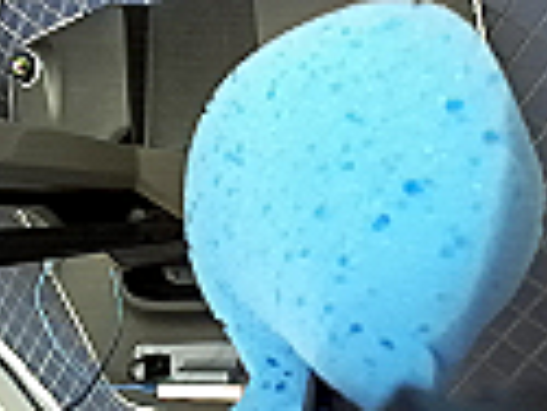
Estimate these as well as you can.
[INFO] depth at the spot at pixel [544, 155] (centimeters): 59
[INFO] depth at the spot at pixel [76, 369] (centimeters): 95
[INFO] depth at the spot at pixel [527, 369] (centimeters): 62
